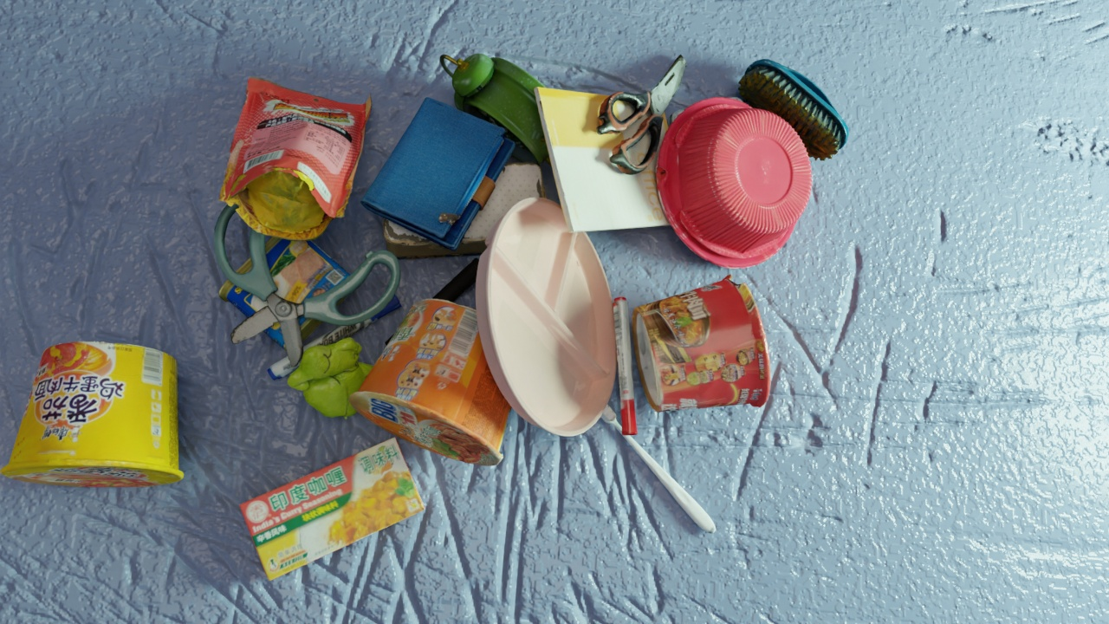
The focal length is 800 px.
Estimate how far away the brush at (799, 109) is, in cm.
92.3
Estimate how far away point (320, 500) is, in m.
0.751
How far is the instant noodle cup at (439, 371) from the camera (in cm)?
75.2
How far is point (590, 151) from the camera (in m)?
0.820
